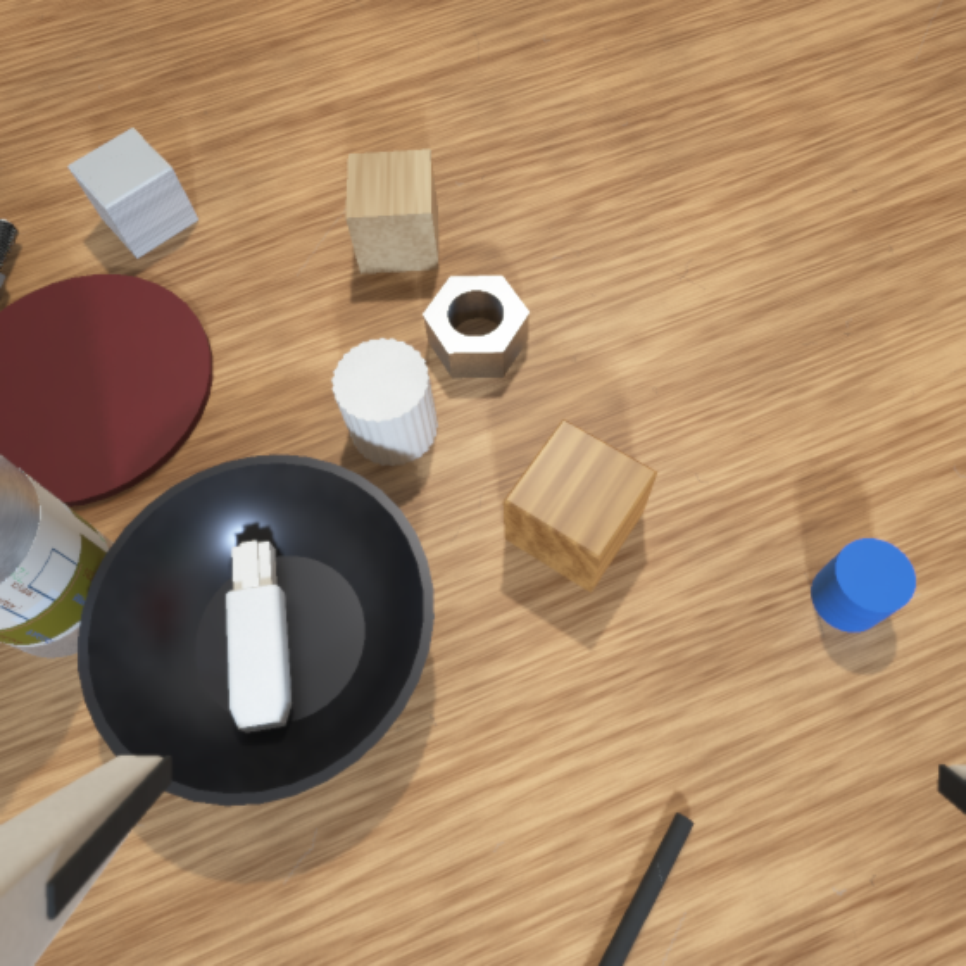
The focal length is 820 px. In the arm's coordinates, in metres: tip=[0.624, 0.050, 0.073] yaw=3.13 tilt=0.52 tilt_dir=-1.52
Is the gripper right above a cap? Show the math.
Cap: at (387, 401)
Where the gripper would land: (536, 816)
Gap right in the image ~ -0.045 m
Gap up in the image ~ 0.118 m
Image right, in the arm's axes = (cos(yaw), sin(yaw)) = (cos(3.13), sin(3.13)) = (-1.000, 0.012)
Image up, in the arm's axes = (-sin(yaw), cos(yaw)) = (-0.012, -1.000)
Move = gap right * image right + gap up * image up = -0.045 * (-1.000, 0.012) + 0.118 * (-0.012, -1.000) = (0.044, -0.119) m
New position = tip + move = (0.624, 0.050) + (0.044, -0.119) = (0.668, -0.069) m
Distance to move = sqrt(0.044**2 + (-0.119)**2) = 0.127 m
Lined up (within 0.02 m)? 0.127 >= 0.02, so no
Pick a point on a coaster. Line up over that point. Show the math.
Coaster: at (99, 383)
Where the gripper would land: (536, 816)
Gap right in the image ~ -0.156 m
Gap up in the image ~ 0.144 m
Image right, in the arm's axes = (cos(yaw), sin(yaw)) = (cos(3.13), sin(3.13)) = (-1.000, 0.012)
Image up, in the arm's axes = (-sin(yaw), cos(yaw)) = (-0.012, -1.000)
Move = gap right * image right + gap up * image up = -0.156 * (-1.000, 0.012) + 0.144 * (-0.012, -1.000) = (0.154, -0.146) m
New position = tip + move = (0.624, 0.050) + (0.154, -0.146) = (0.778, -0.096) m
Distance to move = sqrt(0.154**2 + (-0.146)**2) = 0.212 m
Lined up already (within 0.02 m)? 0.212 >= 0.02, so no
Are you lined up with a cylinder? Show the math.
Cylinder: at (863, 585)
Where the gripper would land: (536, 816)
Gap right in the image ~ 0.093 m
Gap up in the image ~ 0.061 m
Image right, in the arm's axes = (cos(yaw), sin(yaw)) = (cos(3.13), sin(3.13)) = (-1.000, 0.012)
Image up, in the arm's axes = (-sin(yaw), cos(yaw)) = (-0.012, -1.000)
Move = gap right * image right + gap up * image up = 0.093 * (-1.000, 0.012) + 0.061 * (-0.012, -1.000) = (-0.094, -0.060) m
New position = tip + move = (0.624, 0.050) + (-0.094, -0.060) = (0.530, -0.010) m
Distance to move = sqrt((-0.094)**2 + (-0.060)**2) = 0.112 m
Lined up (within 0.02 m)? 0.112 >= 0.02, so no
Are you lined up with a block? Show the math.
Block: at (577, 504)
Where the gripper would land: (536, 816)
Gap right in the image ~ 0.012 m
Gap up in the image ~ 0.083 m
Image right, in the arm's axes = (cos(yaw), sin(yaw)) = (cos(3.13), sin(3.13)) = (-1.000, 0.012)
Image up, in the arm's axes = (-sin(yaw), cos(yaw)) = (-0.012, -1.000)
Move = gap right * image right + gap up * image up = 0.012 * (-1.000, 0.012) + 0.083 * (-0.012, -1.000) = (-0.013, -0.083) m
New position = tip + move = (0.624, 0.050) + (-0.013, -0.083) = (0.611, -0.033) m
Distance to move = sqrt((-0.013)**2 + (-0.083)**2) = 0.084 m
Lined up (within 0.02 m)? 0.084 >= 0.02, so no
